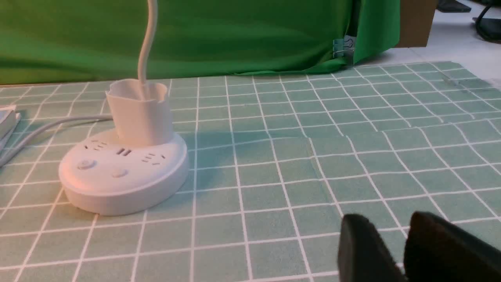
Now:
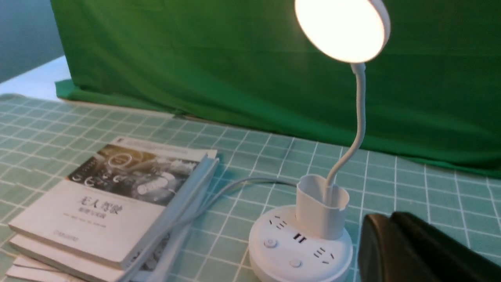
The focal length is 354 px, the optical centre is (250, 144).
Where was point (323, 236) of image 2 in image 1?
[151, 142]
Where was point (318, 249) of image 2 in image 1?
[146, 155]
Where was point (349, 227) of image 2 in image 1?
[184, 136]
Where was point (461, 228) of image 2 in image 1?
[291, 113]
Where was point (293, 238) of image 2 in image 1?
[116, 154]
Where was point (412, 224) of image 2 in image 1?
on the gripper
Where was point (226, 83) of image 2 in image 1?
[16, 31]
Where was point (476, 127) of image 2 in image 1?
[286, 28]
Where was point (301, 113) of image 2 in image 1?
[118, 50]
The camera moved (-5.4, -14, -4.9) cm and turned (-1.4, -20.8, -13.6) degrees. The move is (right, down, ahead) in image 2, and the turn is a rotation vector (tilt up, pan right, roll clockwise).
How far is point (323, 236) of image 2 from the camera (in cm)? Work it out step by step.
Same point in image 1: (151, 142)
Lens distortion: small
With the camera's turn undone = (151, 142) rotated by (1.4, 20.8, 13.6) degrees = (285, 126)
Shift in y = 126 - 236 = -110 px
Pixels from centre = 126 - 144 = -18 px
Depth = (focal length * move down - pixels from centre * move ahead) / shift = (354 * (-14) - (-18) * (-4.9)) / (-110) = (-4956 - 88.2) / (-110) = -5044.2 / (-110) = 45.9 cm
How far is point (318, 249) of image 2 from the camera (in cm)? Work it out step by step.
Same point in image 1: (146, 155)
Lens distortion: small
With the camera's turn undone = (146, 155) rotated by (1.4, 20.8, 13.6) degrees = (278, 137)
Shift in y = 137 - 249 = -112 px
Pixels from centre = 137 - 144 = -7 px
Depth = (focal length * move down - pixels from centre * move ahead) / shift = (354 * (-14) - (-7) * (-4.9)) / (-112) = (-4956 - 34.3) / (-112) = -4990.3 / (-112) = 44.6 cm
